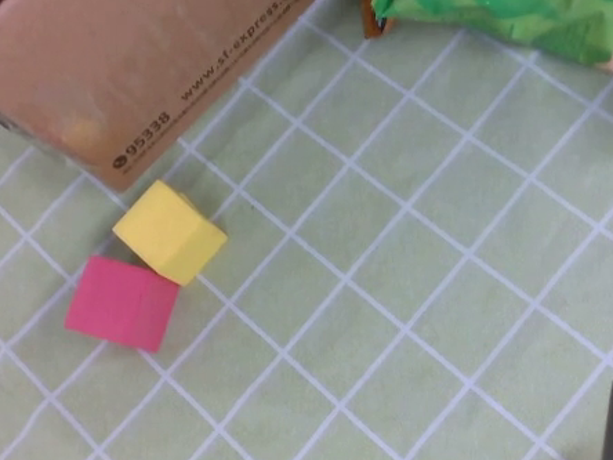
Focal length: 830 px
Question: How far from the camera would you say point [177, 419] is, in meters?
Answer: I'd estimate 0.42m.

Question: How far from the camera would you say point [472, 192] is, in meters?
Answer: I'd estimate 0.41m.

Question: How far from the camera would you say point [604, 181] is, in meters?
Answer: I'd estimate 0.40m.

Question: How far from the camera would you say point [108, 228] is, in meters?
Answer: I'd estimate 0.47m.

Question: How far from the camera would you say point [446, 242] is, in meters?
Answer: I'd estimate 0.41m.

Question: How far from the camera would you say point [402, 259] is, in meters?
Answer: I'd estimate 0.41m.

